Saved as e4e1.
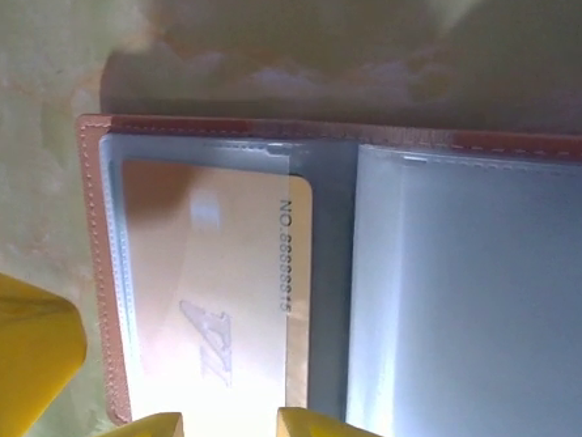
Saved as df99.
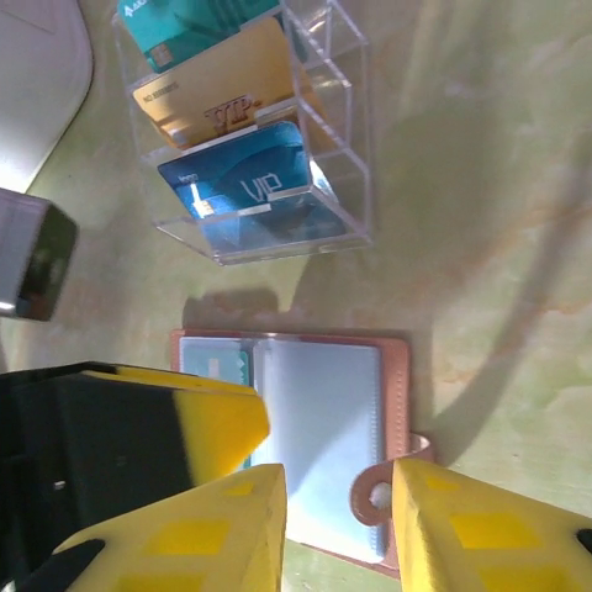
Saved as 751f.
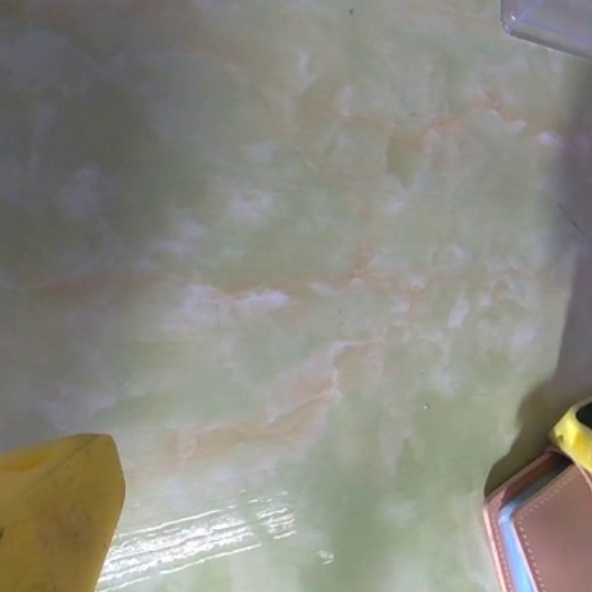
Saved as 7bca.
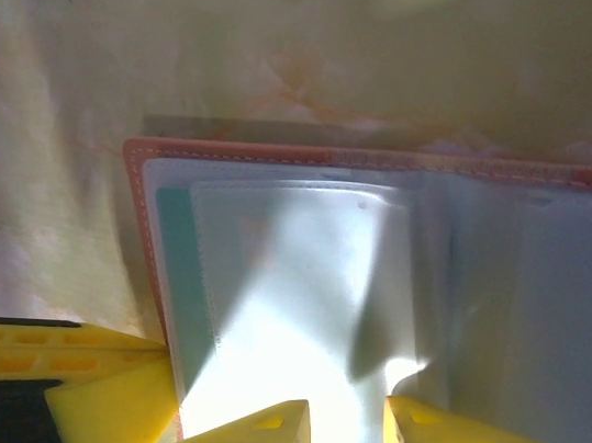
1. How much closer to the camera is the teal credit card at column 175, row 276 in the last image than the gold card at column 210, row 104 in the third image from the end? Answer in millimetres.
104
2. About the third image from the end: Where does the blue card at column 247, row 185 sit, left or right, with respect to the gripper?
left
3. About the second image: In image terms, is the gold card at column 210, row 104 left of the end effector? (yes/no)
yes
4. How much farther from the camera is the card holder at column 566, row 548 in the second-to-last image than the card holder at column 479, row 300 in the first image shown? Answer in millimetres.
158
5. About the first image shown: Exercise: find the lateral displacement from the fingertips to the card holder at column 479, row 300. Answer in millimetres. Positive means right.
+42
